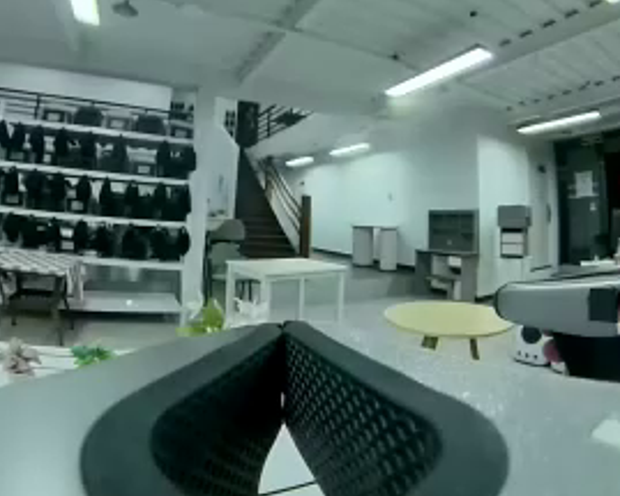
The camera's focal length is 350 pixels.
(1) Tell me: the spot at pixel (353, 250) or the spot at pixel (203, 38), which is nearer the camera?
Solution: spot at pixel (203, 38)
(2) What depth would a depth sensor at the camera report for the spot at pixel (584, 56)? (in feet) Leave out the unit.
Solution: 9.3
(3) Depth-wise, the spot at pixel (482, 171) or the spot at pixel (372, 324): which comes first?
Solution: spot at pixel (372, 324)
